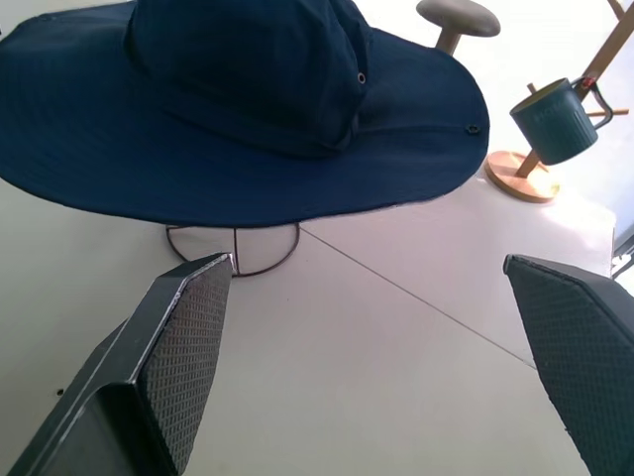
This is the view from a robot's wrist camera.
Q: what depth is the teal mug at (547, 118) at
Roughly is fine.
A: 507 mm, roughly.
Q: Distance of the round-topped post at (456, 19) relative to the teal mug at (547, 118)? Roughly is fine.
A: Close to 188 mm.
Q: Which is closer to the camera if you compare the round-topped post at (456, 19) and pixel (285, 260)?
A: Pixel (285, 260) is nearer.
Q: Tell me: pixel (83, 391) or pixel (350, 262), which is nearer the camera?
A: Pixel (83, 391), it seems.
